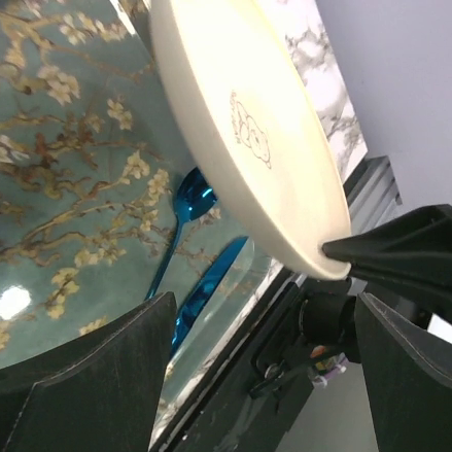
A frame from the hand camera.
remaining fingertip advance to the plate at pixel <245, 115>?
124 mm
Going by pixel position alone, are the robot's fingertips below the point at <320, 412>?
No
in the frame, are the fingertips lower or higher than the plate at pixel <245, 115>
Lower
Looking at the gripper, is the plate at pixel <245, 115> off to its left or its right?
Left
